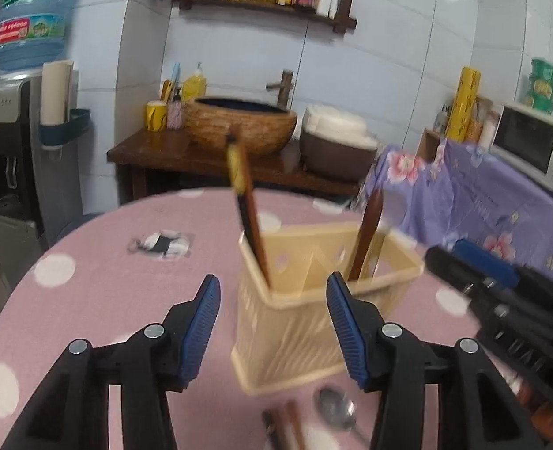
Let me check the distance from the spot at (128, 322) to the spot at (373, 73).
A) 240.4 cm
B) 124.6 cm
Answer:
B) 124.6 cm
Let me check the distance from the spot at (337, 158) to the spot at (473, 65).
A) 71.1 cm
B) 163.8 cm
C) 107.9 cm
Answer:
C) 107.9 cm
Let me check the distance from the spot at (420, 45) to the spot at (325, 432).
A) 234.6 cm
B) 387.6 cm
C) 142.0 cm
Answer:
C) 142.0 cm
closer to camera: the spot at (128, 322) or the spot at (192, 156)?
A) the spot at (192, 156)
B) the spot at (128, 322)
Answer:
B) the spot at (128, 322)
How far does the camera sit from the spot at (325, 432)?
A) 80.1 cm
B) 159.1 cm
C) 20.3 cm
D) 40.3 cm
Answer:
C) 20.3 cm
